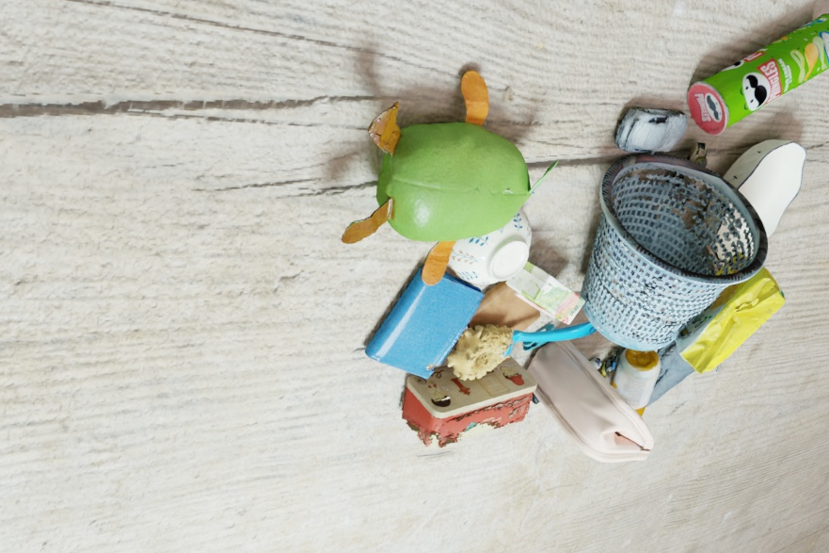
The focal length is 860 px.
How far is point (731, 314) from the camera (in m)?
1.170
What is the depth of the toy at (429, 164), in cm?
89.2
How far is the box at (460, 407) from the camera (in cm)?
115.8
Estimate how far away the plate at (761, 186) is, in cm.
130.7
